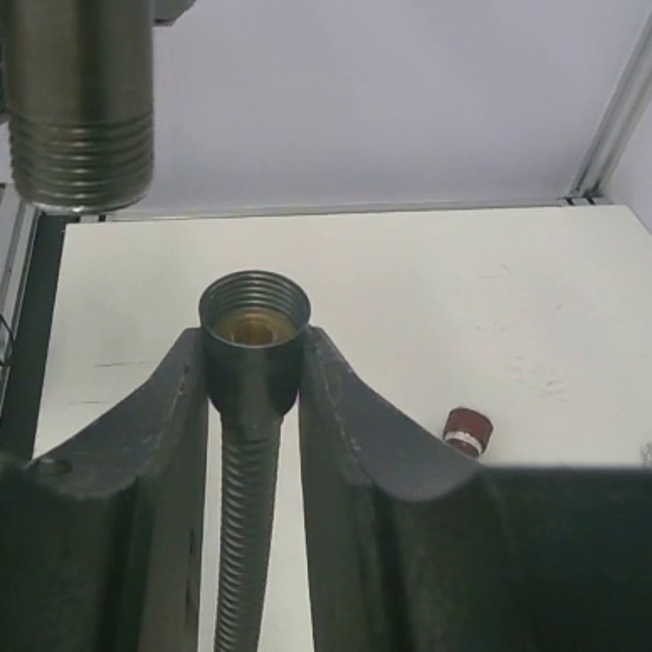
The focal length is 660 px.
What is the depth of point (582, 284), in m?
0.718
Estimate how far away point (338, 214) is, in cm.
84.4
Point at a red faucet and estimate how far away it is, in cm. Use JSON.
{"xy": [467, 429], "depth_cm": 53.8}
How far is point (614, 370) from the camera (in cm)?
63.3
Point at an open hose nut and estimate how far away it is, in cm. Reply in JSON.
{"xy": [254, 323], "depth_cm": 13.8}
